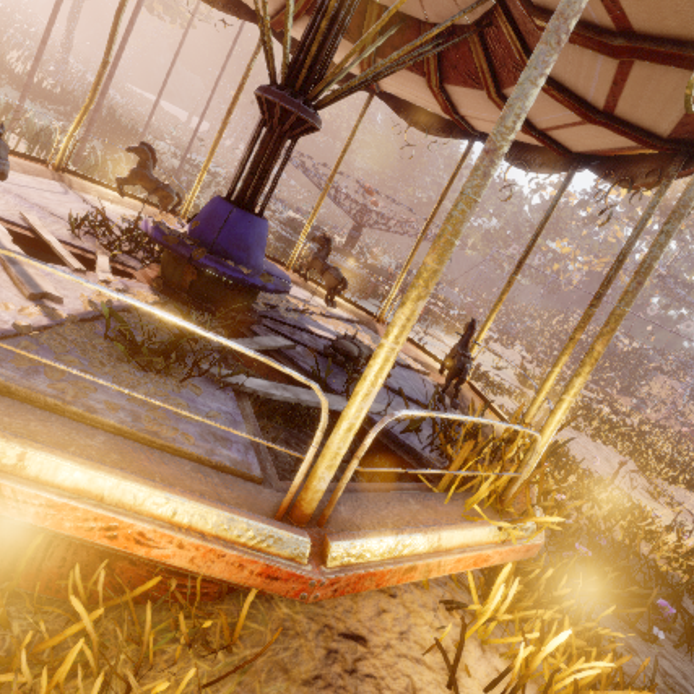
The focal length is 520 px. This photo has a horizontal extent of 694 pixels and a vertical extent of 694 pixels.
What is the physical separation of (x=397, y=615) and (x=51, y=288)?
3139 millimetres

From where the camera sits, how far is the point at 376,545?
8.21 feet

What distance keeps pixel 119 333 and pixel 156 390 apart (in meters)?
0.75

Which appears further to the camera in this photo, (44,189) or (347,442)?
(44,189)

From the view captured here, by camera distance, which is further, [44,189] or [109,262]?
[44,189]

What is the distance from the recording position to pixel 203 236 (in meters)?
5.16

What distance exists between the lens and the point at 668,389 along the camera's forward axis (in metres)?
40.6

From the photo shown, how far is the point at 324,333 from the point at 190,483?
169 inches

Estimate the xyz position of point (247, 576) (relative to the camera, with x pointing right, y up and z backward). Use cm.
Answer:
(-39, -91, -216)

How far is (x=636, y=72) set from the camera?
3.82 m

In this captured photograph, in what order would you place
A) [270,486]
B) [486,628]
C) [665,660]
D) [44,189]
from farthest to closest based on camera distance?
[44,189], [665,660], [486,628], [270,486]

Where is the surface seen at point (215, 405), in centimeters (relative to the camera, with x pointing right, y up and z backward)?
(-83, -37, -341)

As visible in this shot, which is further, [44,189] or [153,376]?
[44,189]

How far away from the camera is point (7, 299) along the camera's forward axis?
3.43 metres

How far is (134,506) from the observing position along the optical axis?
2074 mm

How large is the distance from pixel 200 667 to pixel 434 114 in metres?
8.23

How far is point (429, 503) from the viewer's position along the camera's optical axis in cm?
334

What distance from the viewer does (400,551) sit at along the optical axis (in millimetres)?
2626

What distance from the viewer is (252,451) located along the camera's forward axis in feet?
10.1

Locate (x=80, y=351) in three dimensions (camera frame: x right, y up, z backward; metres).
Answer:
(-1.57, -0.02, -3.20)

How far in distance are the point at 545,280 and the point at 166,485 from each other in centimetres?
8199

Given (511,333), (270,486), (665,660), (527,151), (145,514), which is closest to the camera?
(145,514)

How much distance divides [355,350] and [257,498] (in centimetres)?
281
